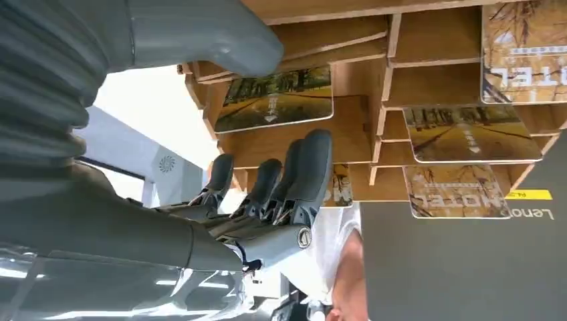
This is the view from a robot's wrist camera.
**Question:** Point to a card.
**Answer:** column 277, row 99

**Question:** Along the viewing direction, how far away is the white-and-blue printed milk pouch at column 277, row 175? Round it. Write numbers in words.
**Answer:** Not in view

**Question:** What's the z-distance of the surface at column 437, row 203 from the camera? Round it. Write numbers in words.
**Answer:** Seventeen centimetres

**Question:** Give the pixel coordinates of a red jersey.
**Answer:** Not in the image

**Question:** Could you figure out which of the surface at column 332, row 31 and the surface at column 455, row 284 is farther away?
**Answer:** The surface at column 455, row 284

